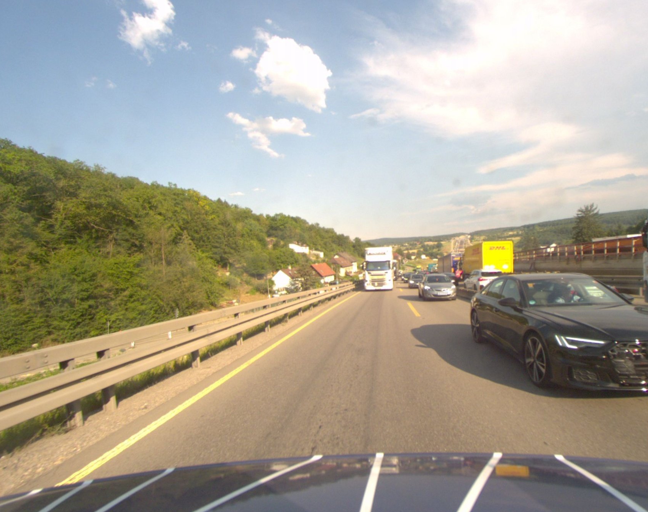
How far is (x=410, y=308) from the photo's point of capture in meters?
15.4

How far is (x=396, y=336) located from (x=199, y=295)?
5820 centimetres

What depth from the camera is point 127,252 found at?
220ft

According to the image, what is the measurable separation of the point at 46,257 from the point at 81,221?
10.1 metres

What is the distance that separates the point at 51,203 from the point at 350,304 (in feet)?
250

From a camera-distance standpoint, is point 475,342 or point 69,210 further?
point 69,210

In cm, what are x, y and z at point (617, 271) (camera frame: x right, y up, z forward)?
(2341, -119, 2405)

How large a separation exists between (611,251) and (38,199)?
87.4m

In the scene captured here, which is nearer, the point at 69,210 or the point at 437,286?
the point at 437,286

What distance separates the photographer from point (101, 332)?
51.0 metres

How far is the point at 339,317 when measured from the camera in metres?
13.5

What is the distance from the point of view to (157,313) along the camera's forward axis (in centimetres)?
5849

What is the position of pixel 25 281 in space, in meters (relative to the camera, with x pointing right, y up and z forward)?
(-33.74, -3.27, 46.97)

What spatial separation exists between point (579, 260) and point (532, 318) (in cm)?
3090

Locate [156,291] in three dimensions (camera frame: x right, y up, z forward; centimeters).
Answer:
(-2511, -585, 5960)

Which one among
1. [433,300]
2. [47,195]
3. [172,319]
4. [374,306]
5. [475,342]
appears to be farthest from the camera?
[47,195]

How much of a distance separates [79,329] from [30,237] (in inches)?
666

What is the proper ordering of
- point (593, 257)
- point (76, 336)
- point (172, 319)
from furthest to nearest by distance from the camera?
point (172, 319) → point (76, 336) → point (593, 257)

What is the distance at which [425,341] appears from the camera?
8.01 metres

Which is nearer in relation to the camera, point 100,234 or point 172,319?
point 172,319

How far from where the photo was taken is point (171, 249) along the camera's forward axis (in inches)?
2931

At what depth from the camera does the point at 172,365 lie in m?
5.46

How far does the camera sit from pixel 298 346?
8327mm
